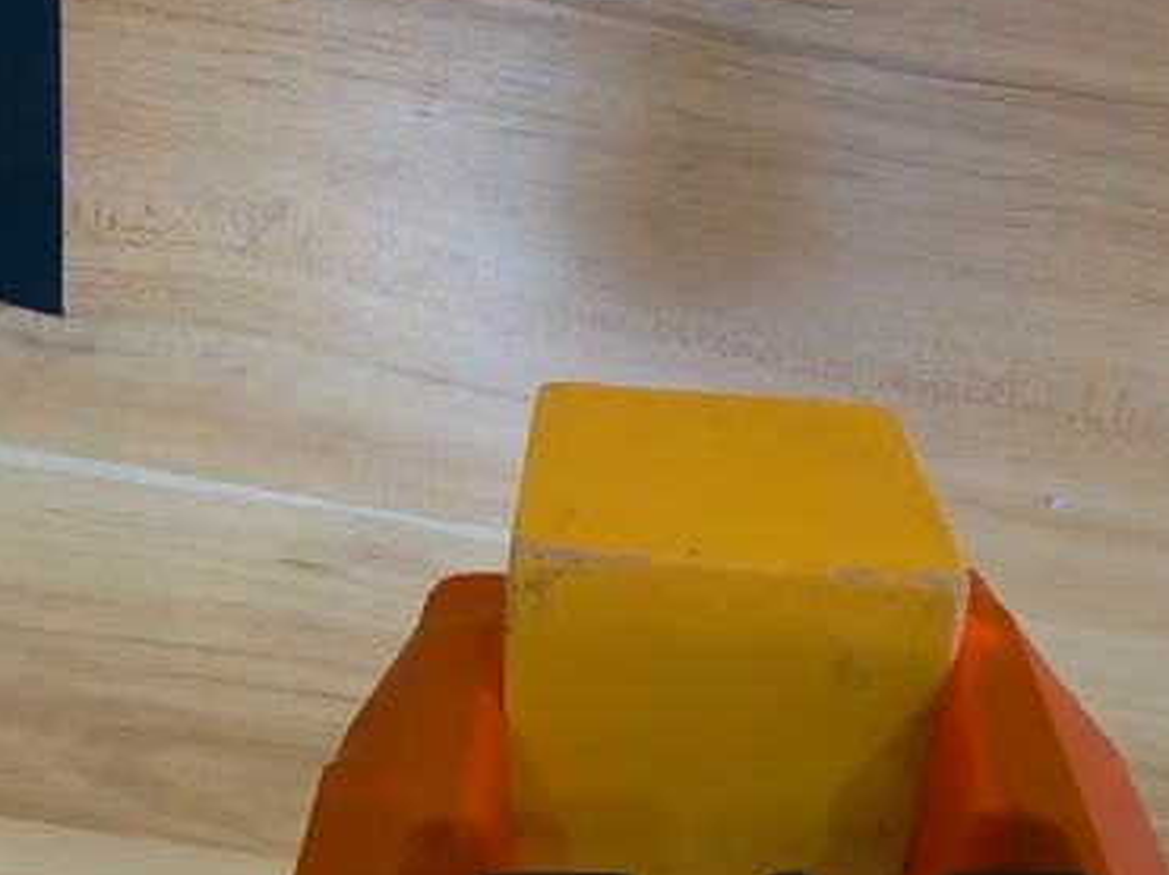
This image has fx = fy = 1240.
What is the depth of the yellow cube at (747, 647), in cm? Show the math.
Physical size ~ 4.1 cm
Endpoints: (510, 630), (951, 662)
Size in pixels = sqrt((951 - 510)**2 + (662 - 630)**2) = 442 px
Distance from the camera = focal length * physical size / size in pixels = 1240 * 4.1 / 442 = 11.5 cm
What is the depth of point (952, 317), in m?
0.221
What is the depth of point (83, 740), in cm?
26.4
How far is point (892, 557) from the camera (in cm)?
11.4
